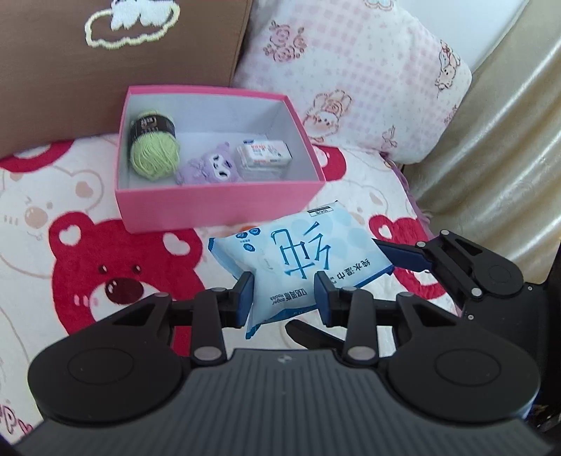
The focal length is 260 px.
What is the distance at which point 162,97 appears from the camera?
364 millimetres

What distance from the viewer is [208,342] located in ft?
0.213

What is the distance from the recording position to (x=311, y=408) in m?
0.041

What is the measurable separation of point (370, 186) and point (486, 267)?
0.460 m

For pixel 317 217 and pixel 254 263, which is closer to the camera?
pixel 254 263

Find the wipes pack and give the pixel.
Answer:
[298,267]

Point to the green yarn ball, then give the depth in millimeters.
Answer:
[154, 157], 339 millimeters

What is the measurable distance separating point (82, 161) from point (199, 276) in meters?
0.285

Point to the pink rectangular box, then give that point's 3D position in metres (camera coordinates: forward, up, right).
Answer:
(217, 206), at (0.340, 0.012, -0.087)

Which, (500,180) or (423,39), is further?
(500,180)

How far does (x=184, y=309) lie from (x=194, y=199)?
0.233m

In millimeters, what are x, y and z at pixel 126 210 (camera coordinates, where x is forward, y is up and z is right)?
(278, 6, -190)

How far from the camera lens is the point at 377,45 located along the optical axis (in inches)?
16.46

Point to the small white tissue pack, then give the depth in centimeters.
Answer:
[265,154], 43.1 centimeters

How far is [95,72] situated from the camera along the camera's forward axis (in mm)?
278

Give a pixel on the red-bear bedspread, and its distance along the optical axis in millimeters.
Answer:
[69, 246], 279 millimeters

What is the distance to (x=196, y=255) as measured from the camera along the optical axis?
36.1 centimetres

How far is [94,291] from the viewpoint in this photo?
268 mm

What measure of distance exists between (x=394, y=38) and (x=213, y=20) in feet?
1.170

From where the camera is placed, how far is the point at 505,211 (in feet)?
1.940

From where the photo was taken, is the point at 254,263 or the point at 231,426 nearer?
the point at 231,426

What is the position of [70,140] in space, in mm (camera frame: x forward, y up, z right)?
(343, 136, -385)
